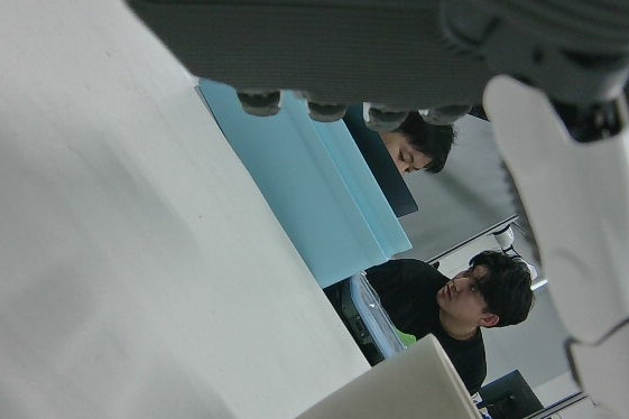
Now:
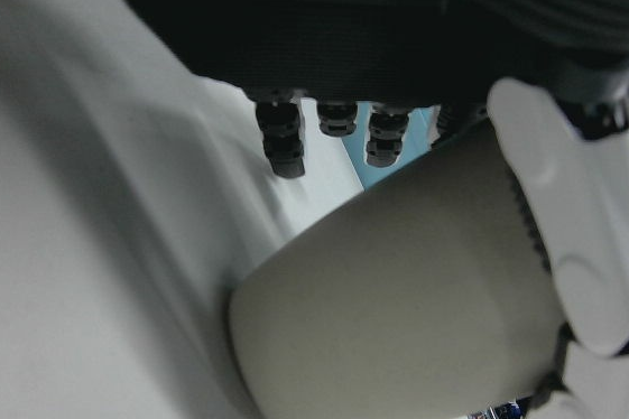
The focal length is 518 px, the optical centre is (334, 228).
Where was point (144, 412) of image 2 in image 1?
out of view
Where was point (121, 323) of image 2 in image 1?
out of view
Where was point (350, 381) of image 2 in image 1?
out of view
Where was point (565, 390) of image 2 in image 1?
on the gripper
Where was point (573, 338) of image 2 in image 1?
on the gripper
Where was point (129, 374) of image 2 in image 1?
out of view
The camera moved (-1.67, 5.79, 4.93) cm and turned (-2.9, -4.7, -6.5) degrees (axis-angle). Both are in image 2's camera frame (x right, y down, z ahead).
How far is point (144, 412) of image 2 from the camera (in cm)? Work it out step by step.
Same point in image 1: out of view, so can't triangulate
Depth ~ 10.5 cm
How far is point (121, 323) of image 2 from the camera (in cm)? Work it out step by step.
Same point in image 1: out of view, so can't triangulate
Depth ~ 10.9 cm
